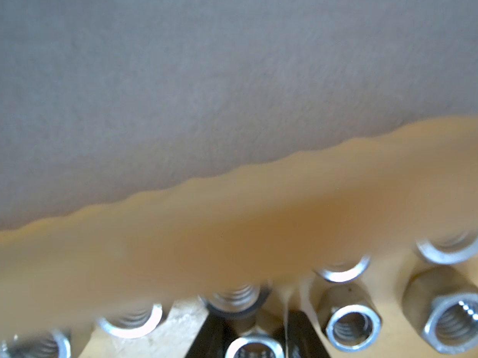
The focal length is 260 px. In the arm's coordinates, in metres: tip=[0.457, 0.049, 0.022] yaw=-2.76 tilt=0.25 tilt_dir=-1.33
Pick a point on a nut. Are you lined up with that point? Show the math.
Nut: pixel (254, 340)
Where the gripper would land: (258, 329)
Gap right in the picture: about -0.002 m
Gap up in the picture: about 0.004 m
Picture right, in the arm's axes = (cos(yaw), sin(yaw)) = (cos(-2.76), sin(-2.76)) = (-0.928, -0.372)
Picture up, in the arm's axes = (-sin(yaw), cos(yaw)) = (0.372, -0.928)
Move = gap right * picture right + gap up * picture up = -0.002 * (-0.928, -0.372) + 0.004 * (0.372, -0.928) = (0.003, -0.003) m
Target = tip + move = (0.457, 0.049) + (0.003, -0.003) = (0.460, 0.046) m
Length of the move = sqrt(0.003^2 + (-0.003)^2) = 0.004 m
Lined up (within 0.02 m)? 0.004 < 0.02, so yes
